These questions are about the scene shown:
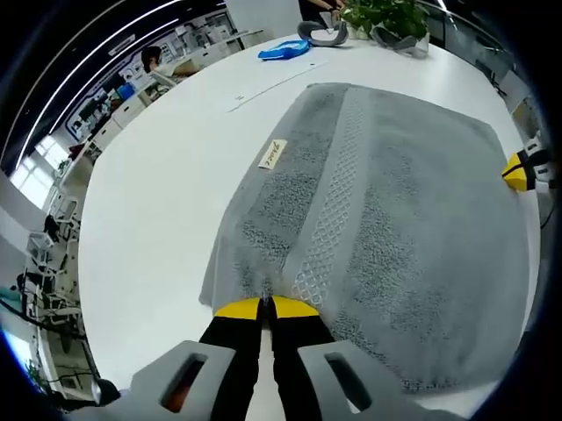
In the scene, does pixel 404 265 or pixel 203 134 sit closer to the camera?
pixel 404 265

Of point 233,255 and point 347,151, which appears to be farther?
point 347,151

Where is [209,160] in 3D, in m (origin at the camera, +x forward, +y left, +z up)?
(0.219, 0.081, 0.068)

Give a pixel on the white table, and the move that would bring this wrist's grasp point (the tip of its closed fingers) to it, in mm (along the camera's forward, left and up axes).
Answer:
(149, 193), offset (104, 178, 80)

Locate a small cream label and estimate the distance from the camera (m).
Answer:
(273,154), 0.179 m

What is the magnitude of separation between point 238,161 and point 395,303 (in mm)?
200

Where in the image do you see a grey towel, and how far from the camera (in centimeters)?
(378, 219), 12.0 centimeters

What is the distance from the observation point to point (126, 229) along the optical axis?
20.9 cm

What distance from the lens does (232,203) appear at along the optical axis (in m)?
0.16

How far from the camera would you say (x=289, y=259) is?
0.12m

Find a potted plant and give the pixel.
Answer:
(387, 17)

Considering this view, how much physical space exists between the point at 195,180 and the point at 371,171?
0.19 m

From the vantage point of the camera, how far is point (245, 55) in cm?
53.8

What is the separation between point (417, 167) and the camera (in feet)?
0.42

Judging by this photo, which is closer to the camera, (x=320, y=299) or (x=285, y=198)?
(x=320, y=299)

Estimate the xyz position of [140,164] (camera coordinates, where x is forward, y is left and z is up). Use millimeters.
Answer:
(289, 263, 97)

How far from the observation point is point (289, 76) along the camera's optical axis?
301mm

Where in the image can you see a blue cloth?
(283,50)

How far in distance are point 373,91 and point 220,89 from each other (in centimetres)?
33.2

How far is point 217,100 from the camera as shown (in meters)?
0.32

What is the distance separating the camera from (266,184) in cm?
16.0

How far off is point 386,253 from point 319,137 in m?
0.13
